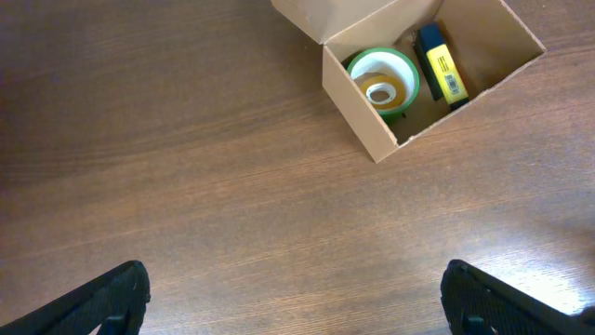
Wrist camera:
> Is it left or right that the box at (495, 46) needs to move in order to be horizontally centred in the image?
(A) left
(B) right
(A) left
> As seen in the frame, should the lid be carried up or down to reach the small yellow tape roll?
(A) down
(B) up
(A) down
> Relative to the small yellow tape roll, which way is the box at (495, 46) in the photo: right or left?
(A) right
(B) left
(A) right
